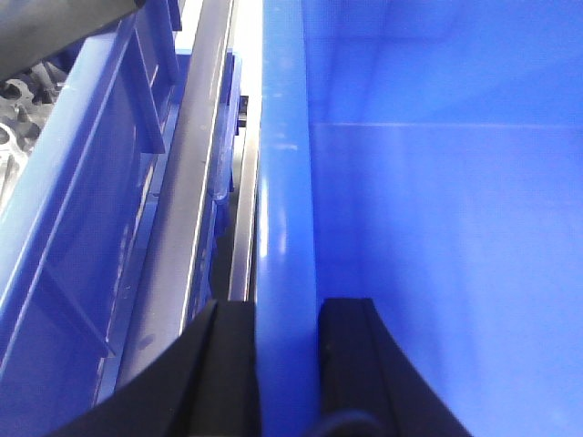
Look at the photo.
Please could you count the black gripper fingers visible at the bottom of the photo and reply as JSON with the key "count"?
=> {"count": 2}
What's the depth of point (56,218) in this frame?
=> 7.0 inches
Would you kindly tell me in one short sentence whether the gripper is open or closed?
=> The gripper is open, with a gap between its fingers.
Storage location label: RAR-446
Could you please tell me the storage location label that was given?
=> RAR-446
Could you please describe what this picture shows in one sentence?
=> A close-up view shows smooth blue surfaces and long grey metal strips, with a pair of dark fingers reaching in from the bottom edge.
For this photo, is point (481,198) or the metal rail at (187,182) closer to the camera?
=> Point (481,198)
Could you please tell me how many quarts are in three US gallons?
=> 12 quarts
